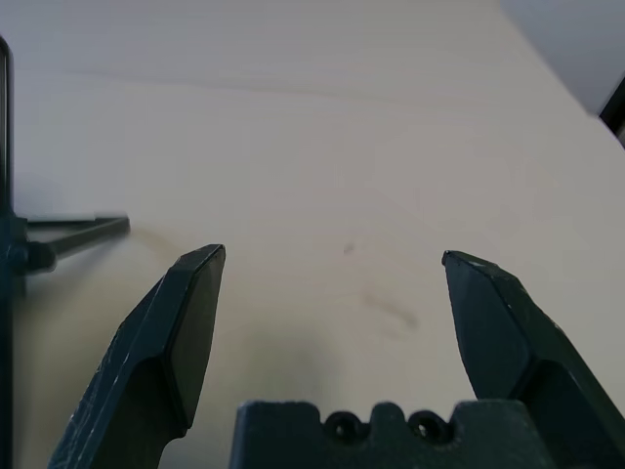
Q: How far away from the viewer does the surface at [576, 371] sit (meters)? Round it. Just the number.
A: 0.07
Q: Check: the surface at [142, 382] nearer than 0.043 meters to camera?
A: No.
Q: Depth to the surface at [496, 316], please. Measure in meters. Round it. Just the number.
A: 0.09
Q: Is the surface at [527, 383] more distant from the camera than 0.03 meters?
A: Yes.
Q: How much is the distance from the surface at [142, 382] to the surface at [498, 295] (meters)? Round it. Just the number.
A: 0.08
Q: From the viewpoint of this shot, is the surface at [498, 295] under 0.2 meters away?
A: Yes.
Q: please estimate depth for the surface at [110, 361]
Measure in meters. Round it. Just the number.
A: 0.07
